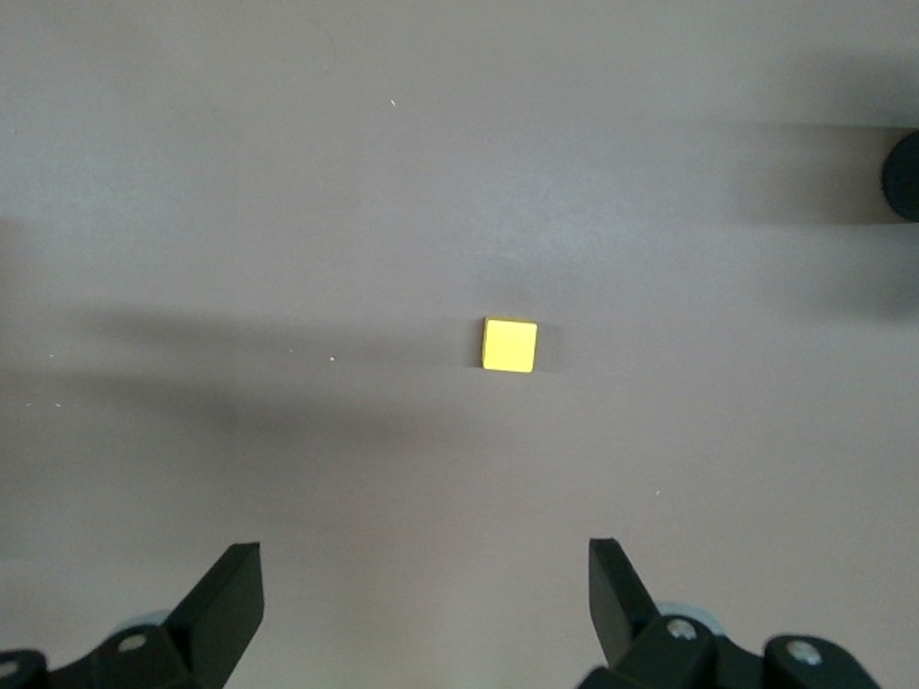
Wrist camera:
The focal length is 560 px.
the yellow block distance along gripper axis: 39.3 cm.
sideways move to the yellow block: 6.0 cm to the right.
